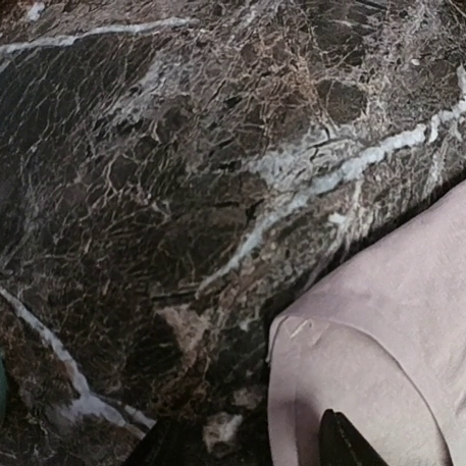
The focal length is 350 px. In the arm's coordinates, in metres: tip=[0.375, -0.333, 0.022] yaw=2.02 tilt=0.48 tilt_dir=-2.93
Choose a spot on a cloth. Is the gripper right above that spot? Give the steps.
Cloth: pixel (439, 339)
Going straight down, the gripper lands at: (250, 423)
Offset right in the image ≈ 0.066 m
Offset up in the image ≈ 0.022 m
Image right, in the arm's axes = (cos(yaw), sin(yaw)) = (cos(2.02), sin(2.02)) = (-0.434, 0.901)
Image up, in the arm's axes = (-sin(yaw), cos(yaw)) = (-0.901, -0.434)
Move = offset right · image right + offset up · image up = 0.066 · (-0.434, 0.901) + 0.022 · (-0.901, -0.434) = (-0.048, 0.050) m
Target = tip + move = (0.375, -0.333) + (-0.048, 0.050) = (0.327, -0.283) m
Distance to move = √((-0.048)² + 0.050²) = 0.069 m
Lined up (within 0.02 m)? 0.069 ≥ 0.02, so no
